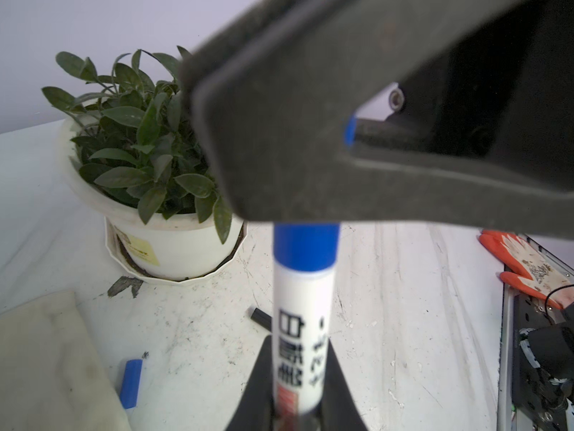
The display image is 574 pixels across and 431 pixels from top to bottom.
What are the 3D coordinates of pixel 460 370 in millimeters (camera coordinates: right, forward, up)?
(237, 322, -197)

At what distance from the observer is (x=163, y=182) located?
0.522ft

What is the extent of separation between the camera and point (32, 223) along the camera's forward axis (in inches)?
11.10

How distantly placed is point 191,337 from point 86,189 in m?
0.168

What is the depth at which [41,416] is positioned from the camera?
195 mm

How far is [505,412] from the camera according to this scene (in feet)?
1.013

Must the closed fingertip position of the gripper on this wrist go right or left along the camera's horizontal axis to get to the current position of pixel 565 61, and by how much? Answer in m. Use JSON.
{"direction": "right", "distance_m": 0.045}

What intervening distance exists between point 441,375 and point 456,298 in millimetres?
131

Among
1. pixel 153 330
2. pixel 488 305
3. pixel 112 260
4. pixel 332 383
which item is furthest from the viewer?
pixel 488 305

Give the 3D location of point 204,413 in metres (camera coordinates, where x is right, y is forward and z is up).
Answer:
(-0.076, 0.230, -0.171)

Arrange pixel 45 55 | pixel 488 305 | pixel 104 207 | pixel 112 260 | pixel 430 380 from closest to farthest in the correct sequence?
pixel 104 207
pixel 112 260
pixel 430 380
pixel 45 55
pixel 488 305

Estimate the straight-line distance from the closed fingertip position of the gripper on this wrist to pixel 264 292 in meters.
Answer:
0.221

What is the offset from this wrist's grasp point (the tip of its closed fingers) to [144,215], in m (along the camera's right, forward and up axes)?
(-0.088, 0.054, 0.050)

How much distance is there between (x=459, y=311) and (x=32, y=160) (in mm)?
639

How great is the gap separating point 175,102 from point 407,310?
373 mm

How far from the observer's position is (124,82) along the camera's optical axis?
0.557ft

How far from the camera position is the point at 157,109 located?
151 millimetres

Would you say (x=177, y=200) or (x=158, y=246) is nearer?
(x=177, y=200)

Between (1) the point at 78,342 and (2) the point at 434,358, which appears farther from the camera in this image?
(2) the point at 434,358

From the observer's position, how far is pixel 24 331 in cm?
22.3

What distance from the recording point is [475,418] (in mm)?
292

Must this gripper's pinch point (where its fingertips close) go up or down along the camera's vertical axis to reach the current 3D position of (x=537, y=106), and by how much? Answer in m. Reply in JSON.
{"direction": "up", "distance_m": 0.069}

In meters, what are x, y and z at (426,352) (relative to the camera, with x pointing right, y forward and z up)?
(0.189, 0.322, -0.173)

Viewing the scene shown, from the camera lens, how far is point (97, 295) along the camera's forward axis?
26.0 centimetres

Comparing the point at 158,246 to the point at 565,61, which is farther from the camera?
the point at 158,246

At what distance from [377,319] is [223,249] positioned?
0.226m

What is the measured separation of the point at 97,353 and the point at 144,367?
0.135 ft
